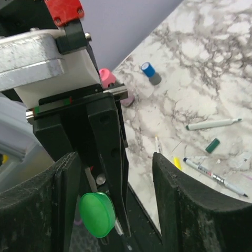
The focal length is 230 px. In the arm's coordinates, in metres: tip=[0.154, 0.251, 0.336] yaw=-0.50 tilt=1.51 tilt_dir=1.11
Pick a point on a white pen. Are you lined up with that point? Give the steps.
White pen: pixel (214, 124)
Going straight down, the gripper lands at: (229, 236)
Error right in the picture: about 0.027 m, after correcting for the viewing angle (in raw pixels, the point is left of the landing spot)
Error up in the picture: about 0.210 m
Picture right, in the arm's axes = (cos(yaw), sin(yaw)) = (cos(-0.50), sin(-0.50)) = (0.878, -0.479)
Picture up, in the arm's axes = (-sin(yaw), cos(yaw)) = (0.479, 0.878)
Move = error right * picture right + error up * picture up = 0.027 * (0.878, -0.479) + 0.210 * (0.479, 0.878) = (0.124, 0.171) m
Target = tip + move = (0.154, 0.251) + (0.124, 0.171) = (0.278, 0.422) m
Length of the move = sqrt(0.124^2 + 0.171^2) = 0.211 m
Lined up (within 0.02 m)? 0.211 >= 0.02, so no
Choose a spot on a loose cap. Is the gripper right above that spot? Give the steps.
Loose cap: pixel (212, 145)
Going straight down, the gripper lands at: (229, 236)
Error right in the picture: about 0.014 m, after correcting for the viewing angle (in raw pixels, the point is left of the landing spot)
Error up in the picture: about 0.164 m
Picture right, in the arm's axes = (cos(yaw), sin(yaw)) = (cos(-0.50), sin(-0.50)) = (0.878, -0.479)
Picture up, in the arm's axes = (-sin(yaw), cos(yaw)) = (0.479, 0.878)
Move = error right * picture right + error up * picture up = 0.014 * (0.878, -0.479) + 0.164 * (0.479, 0.878) = (0.091, 0.137) m
Target = tip + move = (0.154, 0.251) + (0.091, 0.137) = (0.245, 0.388) m
Length of the move = sqrt(0.091^2 + 0.137^2) = 0.164 m
Lined up (within 0.02 m)? 0.164 >= 0.02, so no
